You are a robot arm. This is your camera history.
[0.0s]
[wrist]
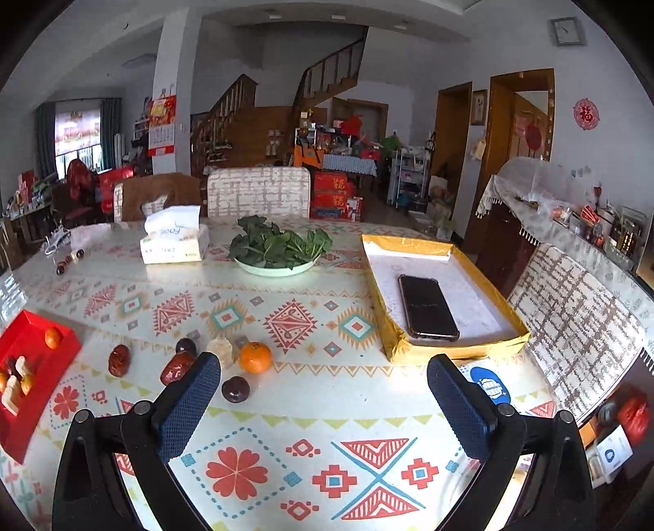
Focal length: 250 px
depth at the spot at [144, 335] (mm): 282
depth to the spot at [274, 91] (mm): 3997
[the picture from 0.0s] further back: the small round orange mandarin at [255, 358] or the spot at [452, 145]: spot at [452, 145]
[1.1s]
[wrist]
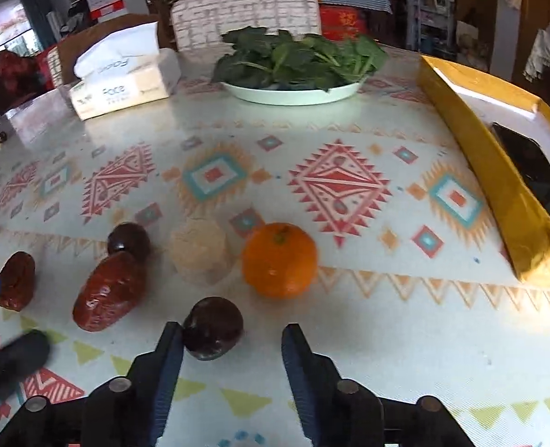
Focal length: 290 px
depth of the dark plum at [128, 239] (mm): 145
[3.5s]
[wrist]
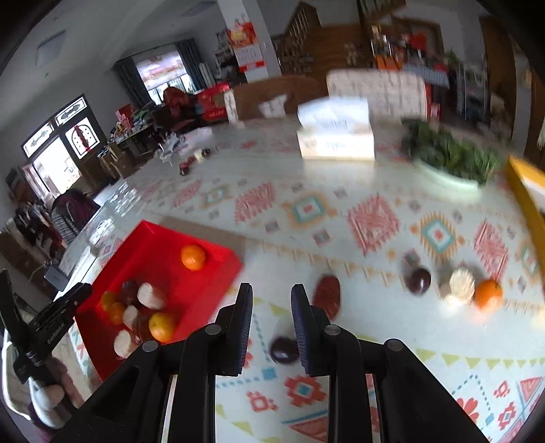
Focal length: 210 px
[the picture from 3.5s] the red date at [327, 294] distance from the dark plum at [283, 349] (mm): 61
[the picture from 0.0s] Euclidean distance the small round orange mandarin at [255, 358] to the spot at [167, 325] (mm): 162
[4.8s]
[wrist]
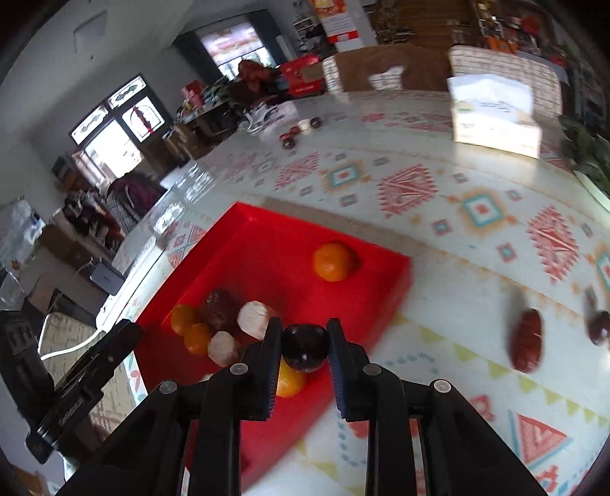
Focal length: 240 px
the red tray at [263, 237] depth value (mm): 279
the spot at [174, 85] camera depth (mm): 3427
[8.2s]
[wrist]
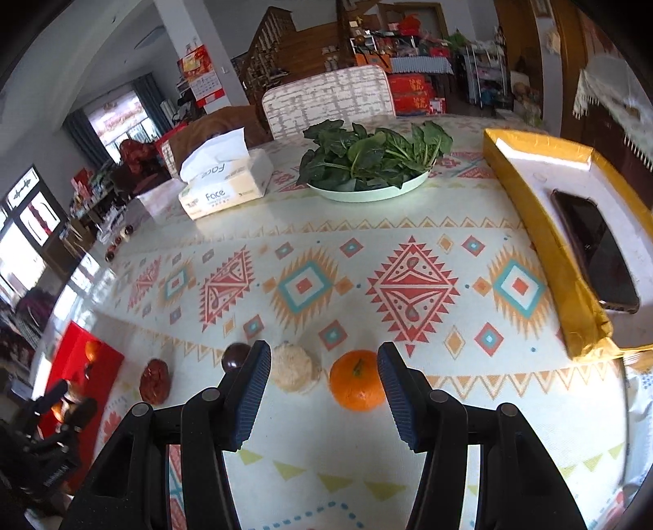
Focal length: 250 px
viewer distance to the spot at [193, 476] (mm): 40
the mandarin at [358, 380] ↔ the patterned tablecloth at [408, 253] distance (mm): 125
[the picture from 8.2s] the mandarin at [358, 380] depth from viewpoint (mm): 125
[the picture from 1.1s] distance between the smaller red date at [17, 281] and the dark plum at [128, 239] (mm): 92
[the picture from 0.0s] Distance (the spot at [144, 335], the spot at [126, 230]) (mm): 565
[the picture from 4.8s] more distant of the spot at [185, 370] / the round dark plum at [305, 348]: spot at [185, 370]
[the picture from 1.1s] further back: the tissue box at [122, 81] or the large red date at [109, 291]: tissue box
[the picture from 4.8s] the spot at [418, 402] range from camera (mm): 63
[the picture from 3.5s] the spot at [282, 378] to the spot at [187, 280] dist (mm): 171
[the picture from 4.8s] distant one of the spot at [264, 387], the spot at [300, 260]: spot at [300, 260]
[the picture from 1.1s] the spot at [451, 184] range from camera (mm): 194
